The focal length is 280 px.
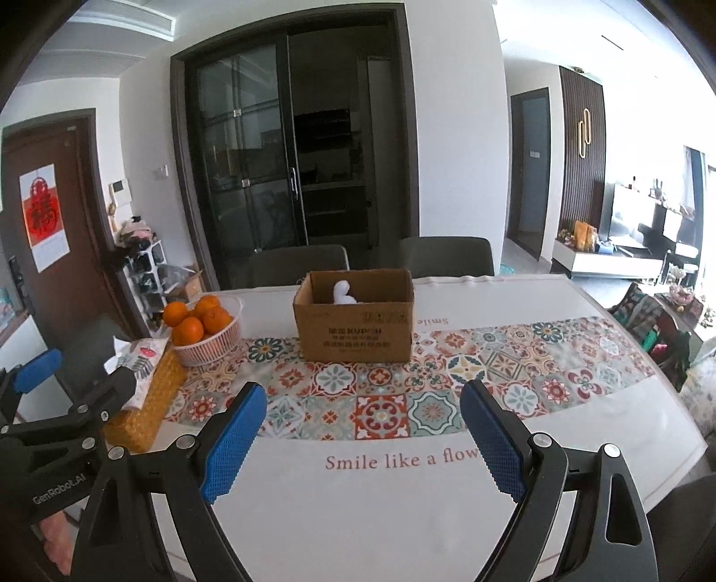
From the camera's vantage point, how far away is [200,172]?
151.9 centimetres

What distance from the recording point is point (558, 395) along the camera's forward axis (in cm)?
43.9

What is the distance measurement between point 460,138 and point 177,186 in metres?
1.876

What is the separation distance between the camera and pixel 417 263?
949mm

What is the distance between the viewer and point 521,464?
63 millimetres

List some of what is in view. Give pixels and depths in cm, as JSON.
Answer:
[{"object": "floral cover", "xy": [143, 381], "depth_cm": 38.0}]

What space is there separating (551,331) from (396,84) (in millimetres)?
1692

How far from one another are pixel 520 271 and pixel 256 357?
2.857m

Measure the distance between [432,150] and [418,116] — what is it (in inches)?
8.74

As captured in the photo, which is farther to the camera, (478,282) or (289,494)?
(478,282)

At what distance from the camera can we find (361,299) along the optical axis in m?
0.667

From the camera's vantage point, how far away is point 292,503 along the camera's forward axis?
0.327 meters

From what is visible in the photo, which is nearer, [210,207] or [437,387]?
[437,387]

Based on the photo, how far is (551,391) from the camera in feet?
1.481

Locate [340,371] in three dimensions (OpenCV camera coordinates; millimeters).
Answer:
(-46, 133, 572)

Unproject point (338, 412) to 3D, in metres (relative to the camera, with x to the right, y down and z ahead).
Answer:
(-0.042, 0.191, 0.479)

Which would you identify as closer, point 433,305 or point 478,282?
point 433,305

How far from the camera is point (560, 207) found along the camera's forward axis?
7.264ft
